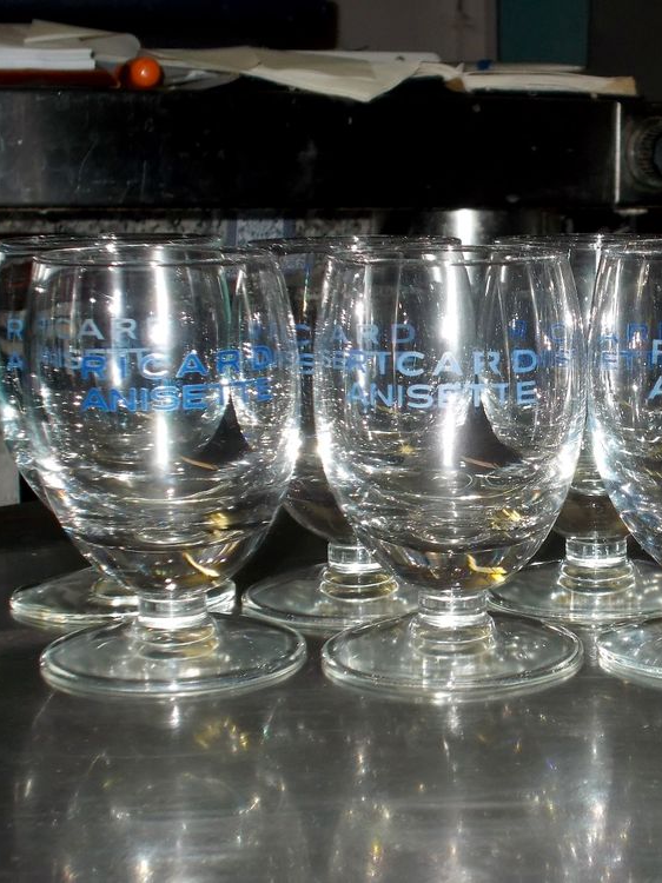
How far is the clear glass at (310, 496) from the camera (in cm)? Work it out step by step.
Edges: (354, 235), (341, 628)
Actual size: about 12.1 cm
Apparent size = sqrt((354 - 341)^2 + (628 - 235)^2) = 393 px
Focal length: about 1970 px
Distance from the camera = focal length * actual size / apparent size = 1970 * 12.1 / 393 = 60.7 cm
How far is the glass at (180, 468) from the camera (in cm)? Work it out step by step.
Edges: (160, 243), (172, 696)
Actual size: about 12.4 cm
Apparent size = sqrt((172 - 160)^2 + (696 - 243)^2) = 453 px
Distance from the camera = focal length * actual size / apparent size = 1970 * 12.4 / 453 = 53.9 cm
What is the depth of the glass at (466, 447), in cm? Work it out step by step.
Edges: (449, 245), (449, 702)
Actual size: about 12.5 cm
Apparent size = 702 - 245 = 457 px
Distance from the camera = focal length * actual size / apparent size = 1970 * 12.5 / 457 = 53.9 cm
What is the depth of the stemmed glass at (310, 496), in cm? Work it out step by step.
Edges: (353, 237), (341, 630)
Actual size: about 12.1 cm
Apparent size = sqrt((353 - 341)^2 + (630 - 237)^2) = 393 px
Distance from the camera = focal length * actual size / apparent size = 1970 * 12.1 / 393 = 60.7 cm
